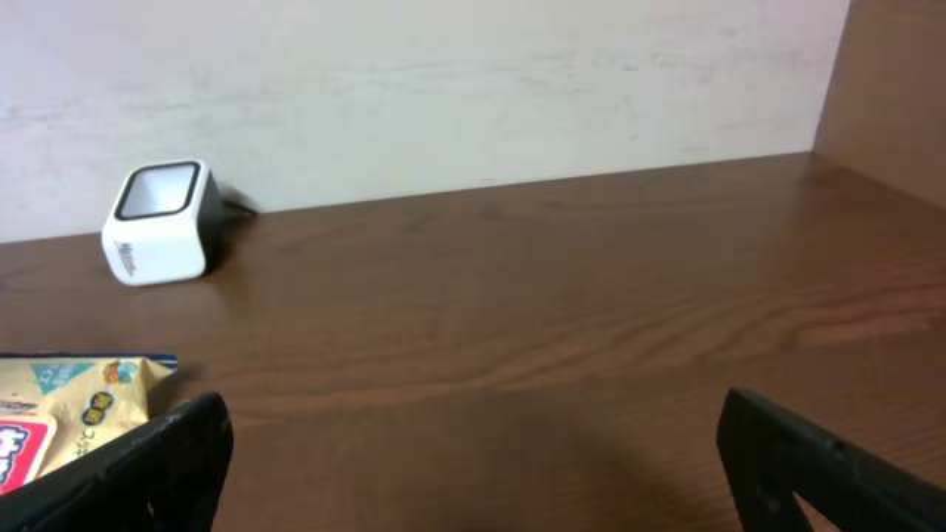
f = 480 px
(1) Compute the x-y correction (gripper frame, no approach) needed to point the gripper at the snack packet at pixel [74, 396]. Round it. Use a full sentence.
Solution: The gripper should go 0.24 m to the left and 0.12 m down.
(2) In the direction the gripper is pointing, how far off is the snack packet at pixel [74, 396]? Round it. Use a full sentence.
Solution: Ignoring sideways offset, the snack packet at pixel [74, 396] is ahead of the fingertips along the gripper's pointing direction by 0.15 m.
